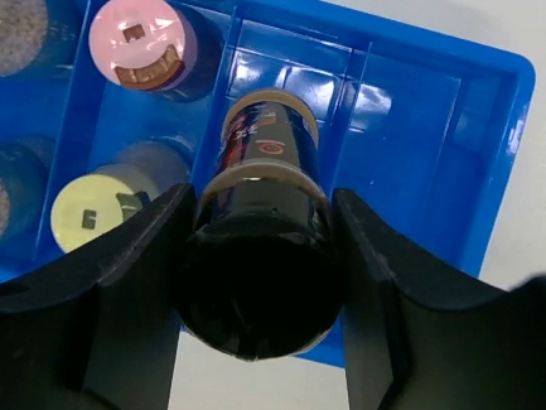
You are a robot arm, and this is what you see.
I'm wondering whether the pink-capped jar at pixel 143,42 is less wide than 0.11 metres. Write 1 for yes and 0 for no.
1
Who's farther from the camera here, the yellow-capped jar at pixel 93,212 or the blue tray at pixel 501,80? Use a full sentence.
Between the yellow-capped jar at pixel 93,212 and the blue tray at pixel 501,80, the greater distance from the camera belongs to the blue tray.
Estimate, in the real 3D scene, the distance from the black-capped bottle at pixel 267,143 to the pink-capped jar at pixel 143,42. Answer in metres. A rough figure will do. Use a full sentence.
The actual distance between the black-capped bottle at pixel 267,143 and the pink-capped jar at pixel 143,42 is close to 0.12 metres.
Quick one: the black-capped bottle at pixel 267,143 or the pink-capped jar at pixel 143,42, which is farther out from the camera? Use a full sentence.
Of the pink-capped jar at pixel 143,42 and the black-capped bottle at pixel 267,143, the one with the larger depth is the pink-capped jar.
